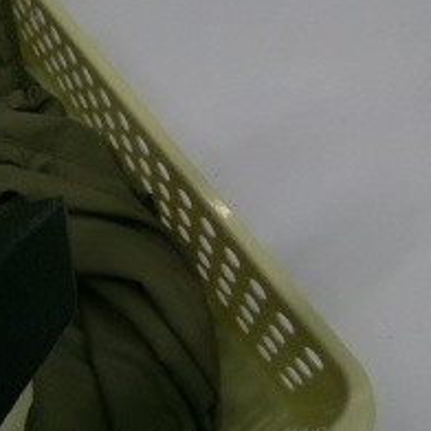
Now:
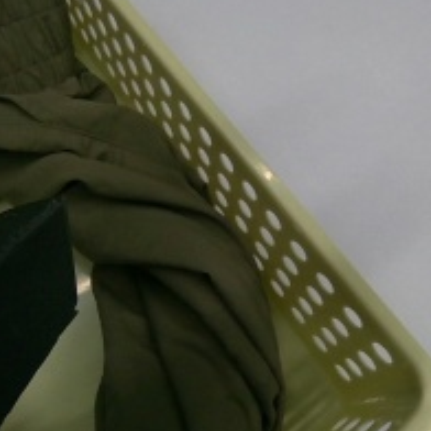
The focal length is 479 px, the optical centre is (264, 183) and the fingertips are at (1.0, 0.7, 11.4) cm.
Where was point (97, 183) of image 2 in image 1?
[33, 194]
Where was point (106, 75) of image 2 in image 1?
[57, 90]
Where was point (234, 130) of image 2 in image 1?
[168, 139]
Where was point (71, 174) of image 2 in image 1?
[7, 186]
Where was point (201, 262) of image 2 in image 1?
[133, 271]
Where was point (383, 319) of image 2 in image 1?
[312, 324]
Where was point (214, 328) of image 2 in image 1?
[147, 338]
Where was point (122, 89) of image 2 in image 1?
[72, 102]
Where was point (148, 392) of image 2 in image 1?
[79, 406]
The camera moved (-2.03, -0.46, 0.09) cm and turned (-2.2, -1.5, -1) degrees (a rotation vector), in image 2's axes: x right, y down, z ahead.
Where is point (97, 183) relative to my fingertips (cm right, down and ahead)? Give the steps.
In image 1: (33, 194)
Lens distortion: small
Without the rotation = (33, 194) rotated by (2.2, 1.5, 1) degrees = (48, 172)
Shift in x = 48 - 97 = -49 px
Pixels from centre = 48 - 264 = -216 px
Depth = (focal length * move right - pixels from centre * move ahead) / shift = (479 * (-2.03) - (-216) * 0.09) / (-49) = (-972.37 - (-19.44)) / (-49) = -952.93 / (-49) = 19.4 cm
Right of the camera = (x - centre x) * depth / focal length = (97 - 264) * 19.4 / 479 = -6.8 cm
Down from the camera = (y - centre y) * depth / focal length = (183 - 183) * 19.4 / 479 = 0.0 cm
From the fingertips = (right, down, depth) - fingertips = (-6.8, 0.0, 19.4) - (1.0, 0.7, 11.4) = (-7.8, -0.7, 8.0) cm
If I closed now, would that point be between the fingertips? no
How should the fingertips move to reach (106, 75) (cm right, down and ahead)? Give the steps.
In image 1: (57, 90)
Lens distortion: small
Without the rotation = (57, 90) rotated by (2.2, 1.5, 1) degrees = (72, 68)
Shift in x = 72 - 106 = -34 px
Pixels from centre = 72 - 264 = -192 px
Depth = (focal length * move right - pixels from centre * move ahead) / shift = (479 * (-2.03) - (-192) * 0.09) / (-34) = (-972.37 - (-17.28)) / (-34) = -955.09 / (-34) = 28.1 cm
Right of the camera = (x - centre x) * depth / focal length = (106 - 264) * 28.1 / 479 = -9.3 cm
Down from the camera = (y - centre y) * depth / focal length = (75 - 183) * 28.1 / 479 = -6.3 cm
From the fingertips = (right, down, depth) - fingertips = (-9.3, -6.3, 28.1) - (1.0, 0.7, 11.4) = (-10.3, -7.0, 16.7) cm
If I closed now, would that point be between the fingertips? no
